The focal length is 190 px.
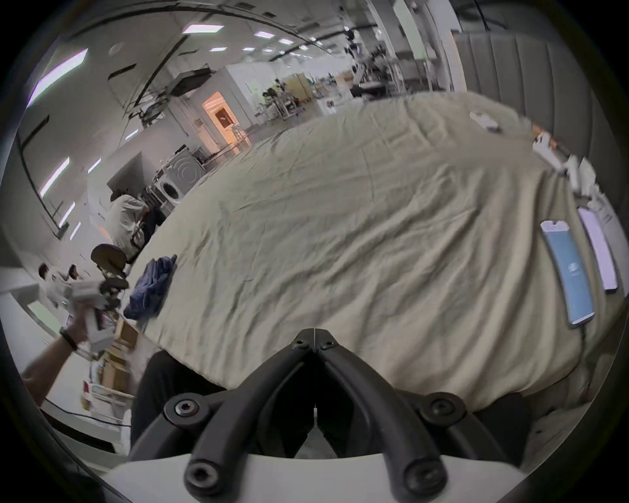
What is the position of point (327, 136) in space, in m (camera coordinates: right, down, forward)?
(0.042, -0.390, 0.553)

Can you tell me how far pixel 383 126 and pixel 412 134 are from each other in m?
0.13

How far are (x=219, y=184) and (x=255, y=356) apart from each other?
789 mm

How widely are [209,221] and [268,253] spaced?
335 millimetres

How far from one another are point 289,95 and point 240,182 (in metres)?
7.07

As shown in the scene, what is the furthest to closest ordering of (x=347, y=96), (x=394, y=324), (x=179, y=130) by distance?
(x=179, y=130) → (x=347, y=96) → (x=394, y=324)

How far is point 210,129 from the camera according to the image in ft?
18.98

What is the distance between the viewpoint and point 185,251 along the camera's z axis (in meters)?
0.46

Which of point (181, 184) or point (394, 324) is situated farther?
point (181, 184)

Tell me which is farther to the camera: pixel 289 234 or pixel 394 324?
pixel 289 234

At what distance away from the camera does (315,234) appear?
0.28 m

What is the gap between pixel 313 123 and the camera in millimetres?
777

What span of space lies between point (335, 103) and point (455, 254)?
5031mm

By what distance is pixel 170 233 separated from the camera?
2.228ft

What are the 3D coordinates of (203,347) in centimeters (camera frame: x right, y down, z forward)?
(-17.2, 14.8, 23.0)

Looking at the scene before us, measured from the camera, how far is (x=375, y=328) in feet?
0.55

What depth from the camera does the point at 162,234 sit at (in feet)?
2.58

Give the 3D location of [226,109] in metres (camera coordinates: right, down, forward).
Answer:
(-3.421, -5.504, 5.248)

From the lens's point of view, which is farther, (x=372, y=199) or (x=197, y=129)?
(x=197, y=129)

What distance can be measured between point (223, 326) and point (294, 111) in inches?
254.34

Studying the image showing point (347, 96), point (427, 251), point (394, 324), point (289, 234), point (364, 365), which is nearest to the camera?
point (364, 365)

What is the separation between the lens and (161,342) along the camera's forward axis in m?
0.27

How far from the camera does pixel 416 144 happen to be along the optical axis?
13.01 inches
